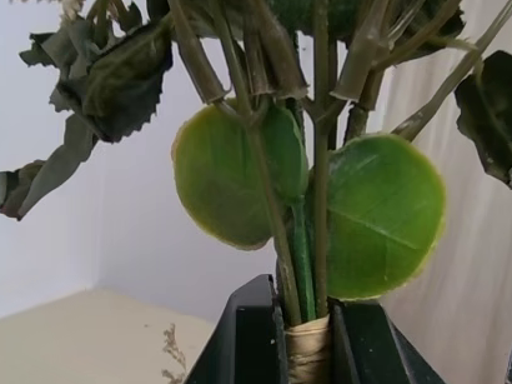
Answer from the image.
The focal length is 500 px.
How wide is the green leaf located at x=386, y=186 from the gripper's point of view?
(a) 42 millimeters (b) 4 millimeters (c) 9 millimeters (d) 19 millimeters
-> (d)
